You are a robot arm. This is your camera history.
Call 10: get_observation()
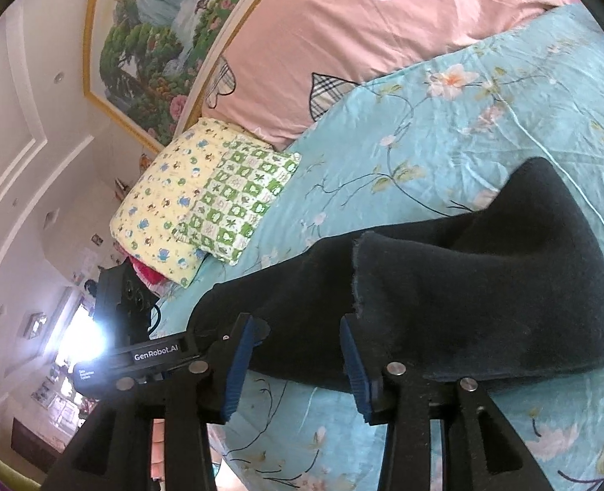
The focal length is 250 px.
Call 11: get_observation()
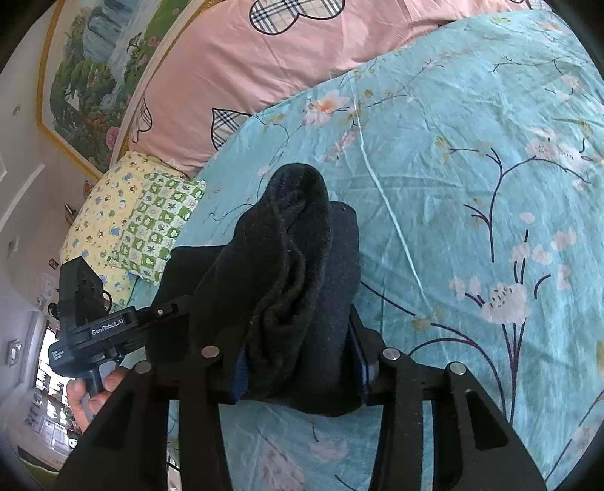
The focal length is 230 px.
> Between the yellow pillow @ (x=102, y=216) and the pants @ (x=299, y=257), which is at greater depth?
the yellow pillow
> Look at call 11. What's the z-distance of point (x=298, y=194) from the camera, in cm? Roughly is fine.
roughly 15 centimetres
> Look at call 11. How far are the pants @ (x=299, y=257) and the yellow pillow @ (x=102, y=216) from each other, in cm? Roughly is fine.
roughly 79 centimetres
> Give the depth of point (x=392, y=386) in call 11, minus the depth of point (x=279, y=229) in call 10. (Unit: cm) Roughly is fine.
-43 centimetres
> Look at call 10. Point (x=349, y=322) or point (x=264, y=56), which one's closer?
point (x=349, y=322)
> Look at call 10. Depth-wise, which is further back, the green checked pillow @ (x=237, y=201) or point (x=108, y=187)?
point (x=108, y=187)
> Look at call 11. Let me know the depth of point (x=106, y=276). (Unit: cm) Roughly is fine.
roughly 52 centimetres
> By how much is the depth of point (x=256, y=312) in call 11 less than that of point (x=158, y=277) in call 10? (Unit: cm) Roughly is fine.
53 centimetres
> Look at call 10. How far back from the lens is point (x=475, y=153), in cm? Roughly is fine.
roughly 20 centimetres
